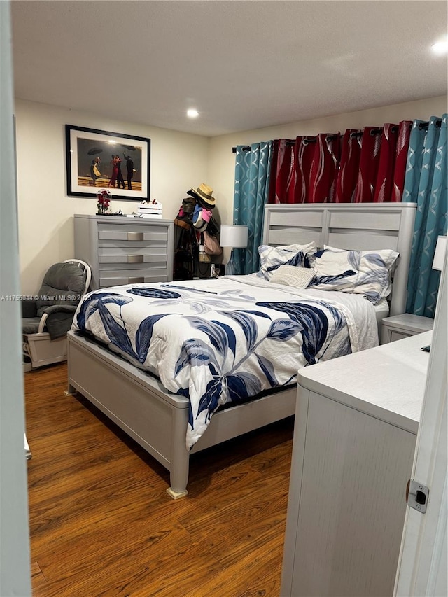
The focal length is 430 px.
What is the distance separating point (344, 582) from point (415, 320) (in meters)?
2.48

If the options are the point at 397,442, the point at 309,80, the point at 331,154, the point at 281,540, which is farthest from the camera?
the point at 331,154

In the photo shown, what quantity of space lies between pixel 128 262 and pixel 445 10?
3.25m

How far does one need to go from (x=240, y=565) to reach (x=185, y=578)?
23 cm

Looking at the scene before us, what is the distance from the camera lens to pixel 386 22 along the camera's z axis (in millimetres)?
2252

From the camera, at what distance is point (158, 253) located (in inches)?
183

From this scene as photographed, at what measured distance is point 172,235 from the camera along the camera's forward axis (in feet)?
15.5

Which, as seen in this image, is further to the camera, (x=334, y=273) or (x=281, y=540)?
(x=334, y=273)

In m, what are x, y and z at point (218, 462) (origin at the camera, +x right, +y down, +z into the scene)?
(-0.03, 0.95, 2.48)

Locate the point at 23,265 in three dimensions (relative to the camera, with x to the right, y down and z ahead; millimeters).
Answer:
(-1958, -321, 4199)

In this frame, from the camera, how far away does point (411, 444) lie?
1.05 m

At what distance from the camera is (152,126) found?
4.94m

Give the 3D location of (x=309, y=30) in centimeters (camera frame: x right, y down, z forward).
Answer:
(47, -149, 238)

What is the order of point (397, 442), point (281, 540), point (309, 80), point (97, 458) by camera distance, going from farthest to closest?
point (309, 80) → point (97, 458) → point (281, 540) → point (397, 442)

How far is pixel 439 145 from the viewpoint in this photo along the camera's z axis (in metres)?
3.30

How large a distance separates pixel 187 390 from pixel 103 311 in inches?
39.0

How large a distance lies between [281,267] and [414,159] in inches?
54.5

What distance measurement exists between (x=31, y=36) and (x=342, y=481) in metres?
2.94

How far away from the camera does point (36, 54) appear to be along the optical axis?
2.88m

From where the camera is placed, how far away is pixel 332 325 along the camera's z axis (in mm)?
2812

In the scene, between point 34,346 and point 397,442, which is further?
point 34,346

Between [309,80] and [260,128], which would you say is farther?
[260,128]

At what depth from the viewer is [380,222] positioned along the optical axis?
3.64m
